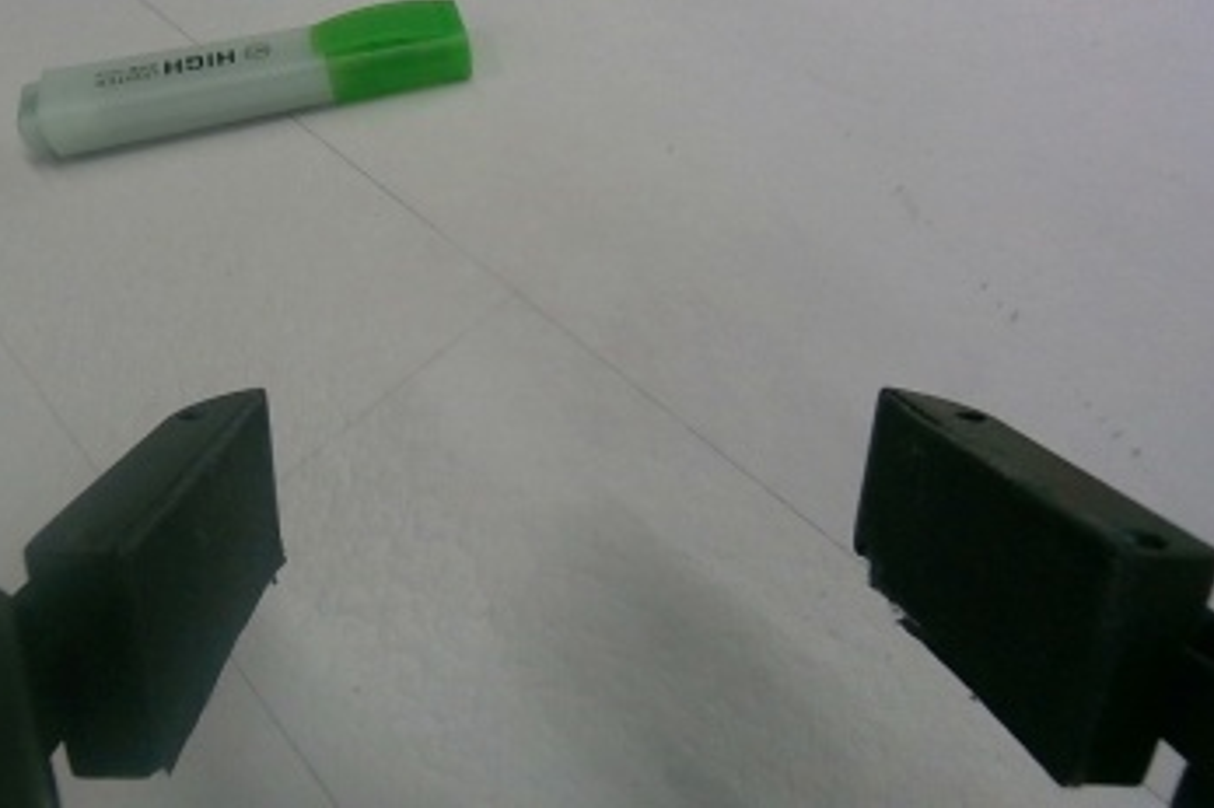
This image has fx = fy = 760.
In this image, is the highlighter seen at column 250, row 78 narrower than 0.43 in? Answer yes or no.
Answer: no
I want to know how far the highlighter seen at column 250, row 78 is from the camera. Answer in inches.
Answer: 7.9 in
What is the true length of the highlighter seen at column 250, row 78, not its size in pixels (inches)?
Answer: 4.7 in
